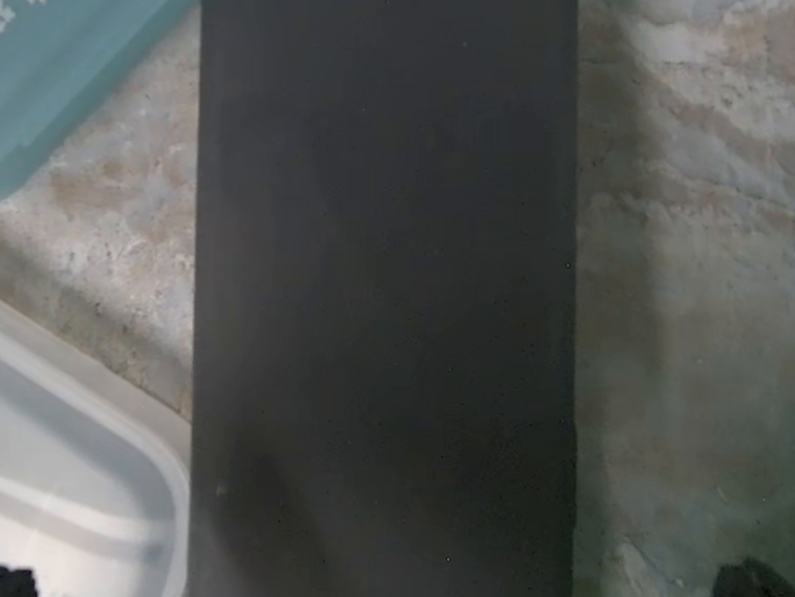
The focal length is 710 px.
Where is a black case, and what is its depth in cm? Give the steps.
Location: (384, 232)
Opposite edges: (193, 368), (574, 375)
Size in pixels = √((574 − 193)² + (375 − 368)²) = 381 px
True size ≈ 6.5 cm
Distance from the camera = focal length × true size ÷ size in pixels = 710 × 6.5 ÷ 381 = 12.1 cm
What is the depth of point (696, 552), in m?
0.143
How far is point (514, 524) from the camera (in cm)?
11.9
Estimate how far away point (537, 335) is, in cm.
11.8
